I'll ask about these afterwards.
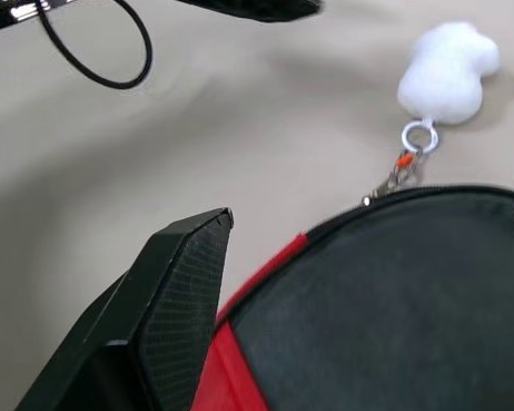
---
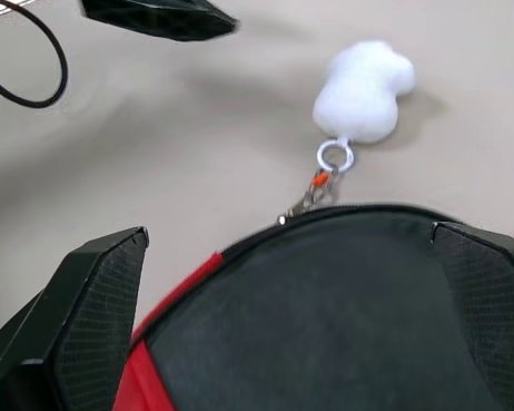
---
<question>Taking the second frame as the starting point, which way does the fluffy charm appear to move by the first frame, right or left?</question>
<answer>right</answer>
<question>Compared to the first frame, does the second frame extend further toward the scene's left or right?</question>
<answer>right</answer>
